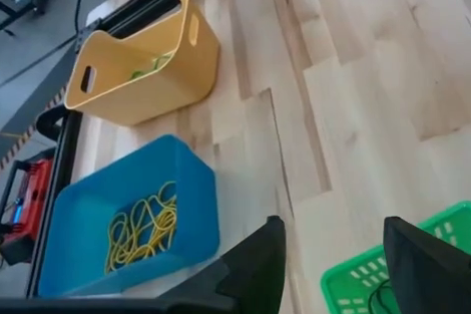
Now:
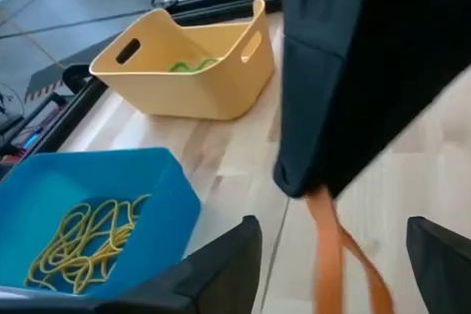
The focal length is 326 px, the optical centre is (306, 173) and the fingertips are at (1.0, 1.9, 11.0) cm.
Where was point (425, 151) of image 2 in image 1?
[365, 54]
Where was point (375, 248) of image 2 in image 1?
[353, 138]
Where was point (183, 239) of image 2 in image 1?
[213, 201]
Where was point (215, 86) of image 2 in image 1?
[181, 74]
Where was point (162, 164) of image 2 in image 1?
[171, 149]
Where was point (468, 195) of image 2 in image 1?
[406, 70]
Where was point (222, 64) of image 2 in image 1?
[178, 53]
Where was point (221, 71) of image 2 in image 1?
[180, 59]
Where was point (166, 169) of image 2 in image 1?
[178, 148]
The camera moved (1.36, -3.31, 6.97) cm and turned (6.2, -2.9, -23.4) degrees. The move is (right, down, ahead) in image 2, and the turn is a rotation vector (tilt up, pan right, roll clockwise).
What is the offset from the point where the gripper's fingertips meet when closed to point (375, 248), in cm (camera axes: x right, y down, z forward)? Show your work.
Same point in image 1: (353, 138)
Lens distortion: small
Corrected for the turn = (353, 138) rotated by (-6.2, 2.9, 23.4) degrees = (372, 197)
Shift in y = 197 − 248 = -51 px
Pixels from centre = 197 − 173 = 24 px
Depth = (focal length × move down − pixels from centre × move ahead) ÷ shift = (326 × (-3.31) − 24 × 6.97) ÷ (-51) = (-1079.06 − 167.28) ÷ (-51) = -1246.34 ÷ (-51) = 24.4 cm
Right of the camera = (x − centre x) × depth ÷ focal length = (375 − 306) × 24.4 ÷ 326 = 5.2 cm
Down from the camera = (y − centre y) × depth ÷ focal length = (248 − 173) × 24.4 ÷ 326 = 5.6 cm
Offset = (right, down, depth) − fingertips = (5.2, 5.6, 24.4) − (1.0, 1.9, 11.0) = (4.2, 3.7, 13.4) cm
Between the fingers? no
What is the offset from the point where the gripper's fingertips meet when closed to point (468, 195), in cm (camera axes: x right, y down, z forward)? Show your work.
Same point in image 1: (406, 70)
Lens distortion: small
Corrected for the turn = (406, 70) rotated by (-6.2, 2.9, 23.4) degrees = (447, 156)
Shift in y = 156 − 195 = -39 px
Pixels from centre = 156 − 173 = -17 px
Depth = (focal length × move down − pixels from centre × move ahead) ÷ shift = (326 × (-3.31) − (-17) × 6.97) ÷ (-39) = (-1079.06 − (-118.49)) ÷ (-39) = -960.57 ÷ (-39) = 24.6 cm
Right of the camera = (x − centre x) × depth ÷ focal length = (468 − 306) × 24.6 ÷ 326 = 12.2 cm
Down from the camera = (y − centre y) × depth ÷ focal length = (195 − 173) × 24.6 ÷ 326 = 1.7 cm
Offset = (right, down, depth) − fingertips = (12.2, 1.7, 24.6) − (1.0, 1.9, 11.0) = (11.2, -0.2, 13.6) cm
Between the fingers? no
